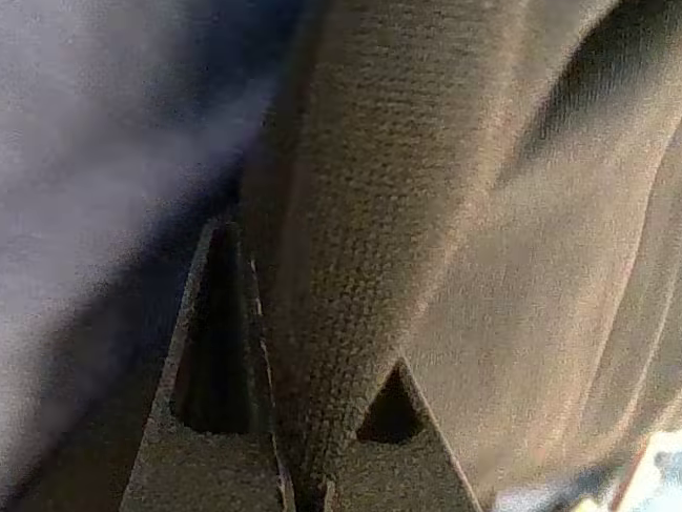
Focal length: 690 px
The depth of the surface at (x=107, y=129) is 3.9 in.
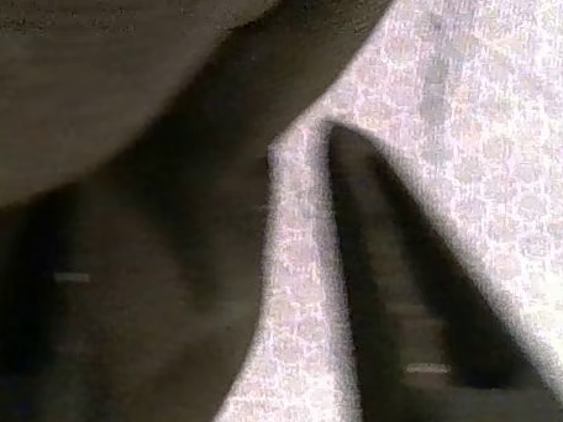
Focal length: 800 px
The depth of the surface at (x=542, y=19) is 6.9 in.
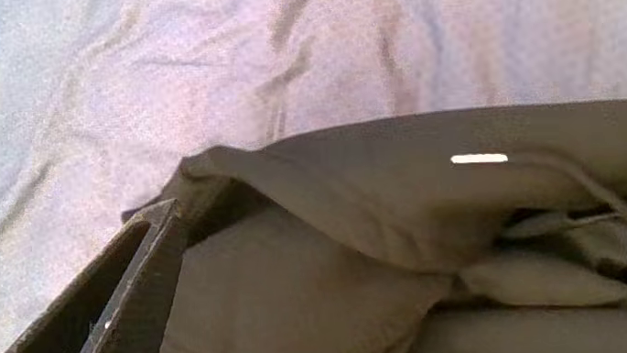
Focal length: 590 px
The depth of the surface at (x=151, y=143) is 17.2 in.
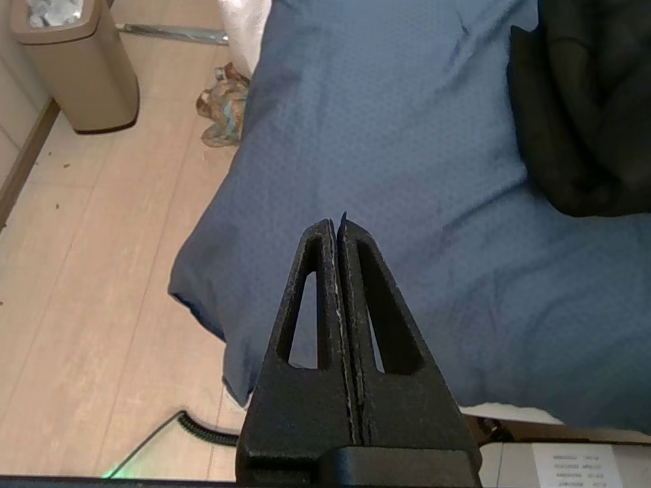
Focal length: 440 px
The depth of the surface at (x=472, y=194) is 13.2 in.
